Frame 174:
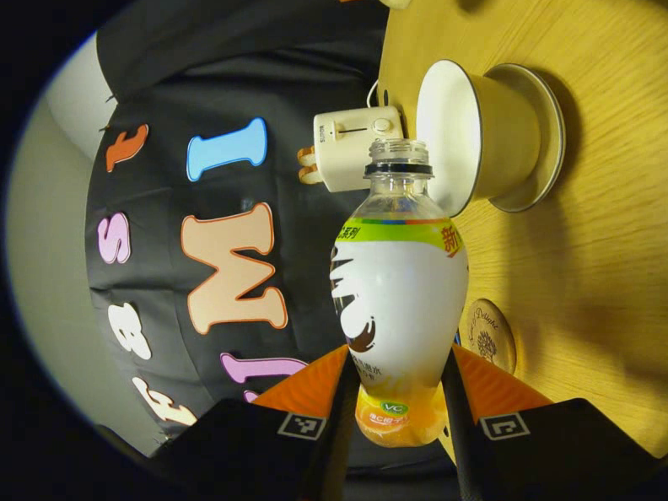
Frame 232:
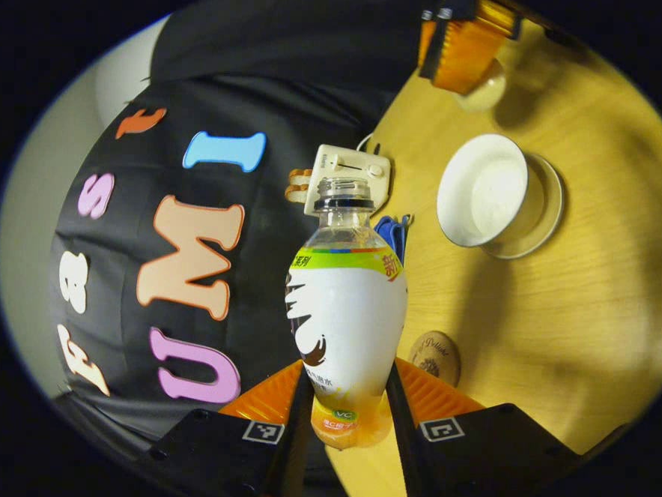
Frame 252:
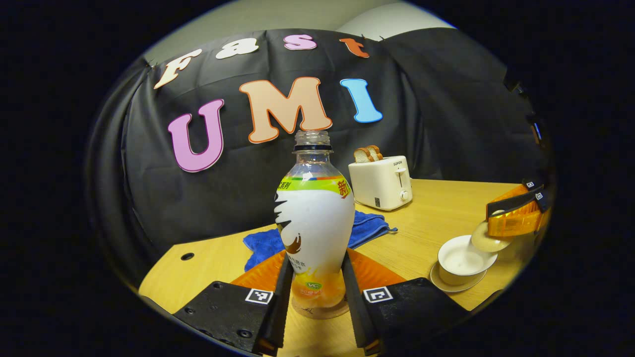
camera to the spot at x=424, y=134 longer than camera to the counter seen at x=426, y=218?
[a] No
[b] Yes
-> [b]
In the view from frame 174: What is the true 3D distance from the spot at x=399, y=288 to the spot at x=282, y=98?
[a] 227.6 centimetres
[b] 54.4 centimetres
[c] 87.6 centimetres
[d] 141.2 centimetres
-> [c]
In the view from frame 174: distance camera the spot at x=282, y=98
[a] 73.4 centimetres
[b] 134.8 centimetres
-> [a]
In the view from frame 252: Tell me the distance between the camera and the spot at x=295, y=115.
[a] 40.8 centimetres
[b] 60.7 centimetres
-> [b]
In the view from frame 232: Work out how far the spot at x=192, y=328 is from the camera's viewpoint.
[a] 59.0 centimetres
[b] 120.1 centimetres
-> [a]
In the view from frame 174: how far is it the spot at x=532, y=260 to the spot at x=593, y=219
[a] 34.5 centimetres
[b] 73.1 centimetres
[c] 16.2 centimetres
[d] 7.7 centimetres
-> [d]
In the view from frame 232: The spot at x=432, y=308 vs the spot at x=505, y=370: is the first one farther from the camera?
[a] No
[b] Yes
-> [b]
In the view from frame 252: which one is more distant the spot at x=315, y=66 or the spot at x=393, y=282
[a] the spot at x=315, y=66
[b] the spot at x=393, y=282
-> [a]
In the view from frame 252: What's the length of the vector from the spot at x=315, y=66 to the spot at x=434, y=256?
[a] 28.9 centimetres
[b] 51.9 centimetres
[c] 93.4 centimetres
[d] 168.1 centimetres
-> [c]
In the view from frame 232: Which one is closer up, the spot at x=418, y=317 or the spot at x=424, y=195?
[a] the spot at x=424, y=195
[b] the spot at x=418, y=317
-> [b]
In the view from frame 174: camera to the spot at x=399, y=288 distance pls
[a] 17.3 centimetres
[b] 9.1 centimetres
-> [b]
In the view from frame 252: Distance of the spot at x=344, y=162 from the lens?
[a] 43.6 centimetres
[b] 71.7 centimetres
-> [b]
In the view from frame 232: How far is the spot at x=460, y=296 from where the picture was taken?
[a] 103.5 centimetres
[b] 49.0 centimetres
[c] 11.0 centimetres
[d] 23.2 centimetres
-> [d]
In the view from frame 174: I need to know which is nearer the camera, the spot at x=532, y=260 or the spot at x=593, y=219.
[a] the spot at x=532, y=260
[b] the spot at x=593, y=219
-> [b]
